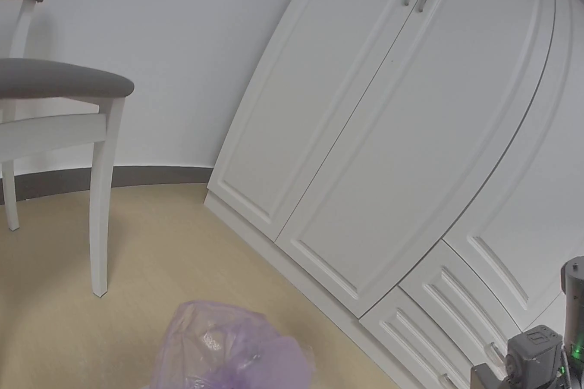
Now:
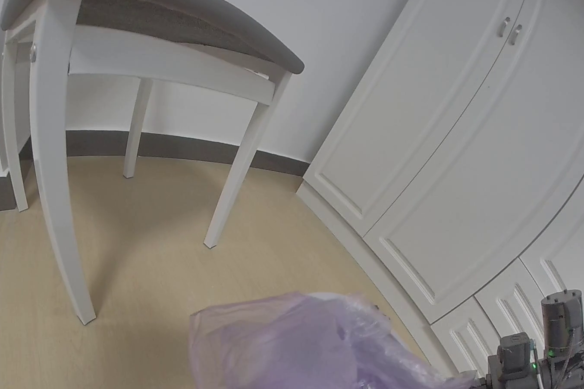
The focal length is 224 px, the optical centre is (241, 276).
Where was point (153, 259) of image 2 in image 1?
[41, 325]
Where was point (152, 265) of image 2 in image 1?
[40, 332]
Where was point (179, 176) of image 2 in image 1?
[69, 214]
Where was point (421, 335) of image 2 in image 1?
[352, 329]
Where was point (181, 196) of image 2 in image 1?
[70, 240]
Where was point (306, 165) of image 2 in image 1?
[209, 171]
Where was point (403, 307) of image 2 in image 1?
[328, 305]
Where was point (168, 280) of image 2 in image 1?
[57, 347]
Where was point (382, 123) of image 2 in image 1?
[278, 118]
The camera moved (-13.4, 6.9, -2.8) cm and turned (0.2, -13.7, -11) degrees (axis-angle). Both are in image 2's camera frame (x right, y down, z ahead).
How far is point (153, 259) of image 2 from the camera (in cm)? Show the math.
Match in image 1: (41, 325)
Lens distortion: too large to triangulate
Estimated depth ≈ 47.4 cm
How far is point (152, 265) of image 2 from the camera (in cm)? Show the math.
Match in image 1: (40, 332)
Lens distortion: too large to triangulate
Estimated depth ≈ 46.4 cm
